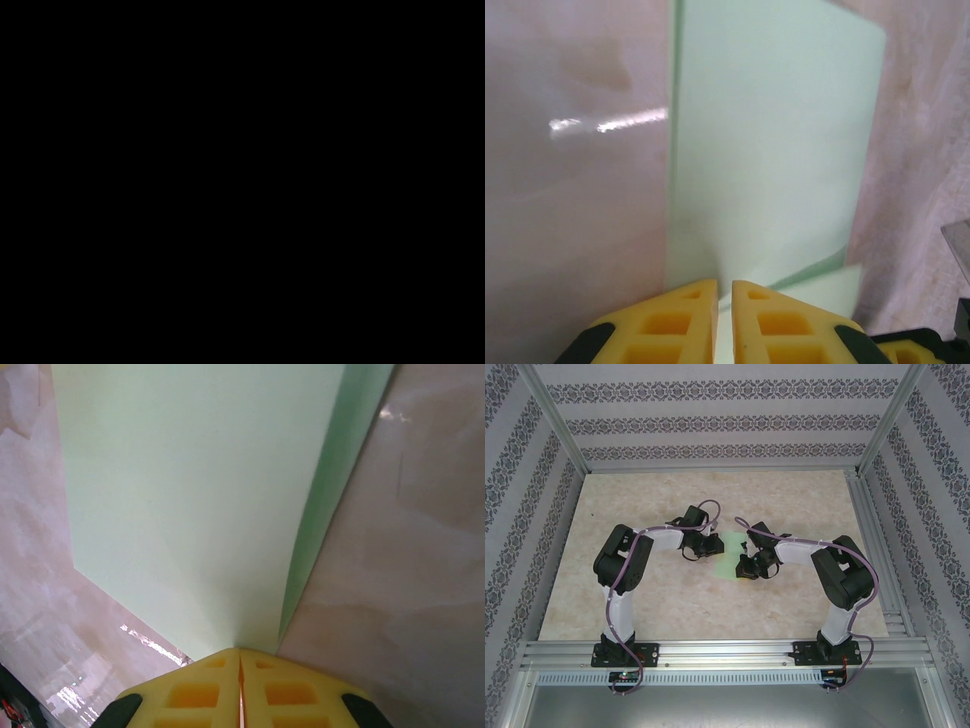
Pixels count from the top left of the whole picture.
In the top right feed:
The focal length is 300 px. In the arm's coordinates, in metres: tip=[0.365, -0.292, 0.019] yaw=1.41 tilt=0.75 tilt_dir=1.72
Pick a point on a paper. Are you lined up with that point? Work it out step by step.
Paper: at (773, 151)
Where the gripper would land if it went straight down: (720, 290)
Offset right in the picture ≈ 0.021 m
Offset up in the picture ≈ 0.043 m
Picture right, in the arm's axes = (cos(yaw), sin(yaw)) = (cos(1.41), sin(1.41)) = (0.160, 0.987)
Picture up, in the arm's axes = (-sin(yaw), cos(yaw)) = (-0.987, 0.160)
Move = offset right × picture right + offset up × picture up = 0.021 × (0.160, 0.987) + 0.043 × (-0.987, 0.160) = (-0.039, 0.028) m
Goal = tip + move = (0.365, -0.292) + (-0.039, 0.028) = (0.326, -0.264) m
Distance to move = √((-0.039)² + 0.028²) = 0.048 m
Lined up (within 0.02 m)? 0.048 ≥ 0.02, so no
